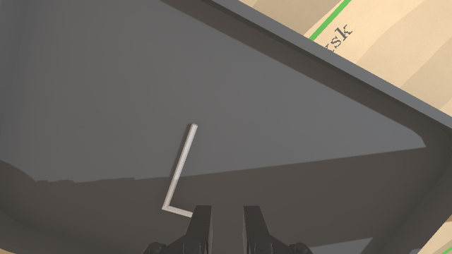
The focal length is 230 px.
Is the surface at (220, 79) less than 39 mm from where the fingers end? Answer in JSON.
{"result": false}
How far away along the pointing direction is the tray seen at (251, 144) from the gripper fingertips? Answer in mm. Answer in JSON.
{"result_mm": 46}
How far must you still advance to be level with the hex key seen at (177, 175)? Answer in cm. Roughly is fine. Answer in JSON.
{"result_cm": 4}
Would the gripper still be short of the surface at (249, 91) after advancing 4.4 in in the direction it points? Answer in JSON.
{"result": false}
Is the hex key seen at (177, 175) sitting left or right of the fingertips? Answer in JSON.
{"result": "left"}
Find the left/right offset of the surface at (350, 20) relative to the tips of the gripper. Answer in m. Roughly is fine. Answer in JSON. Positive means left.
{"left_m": -0.08}
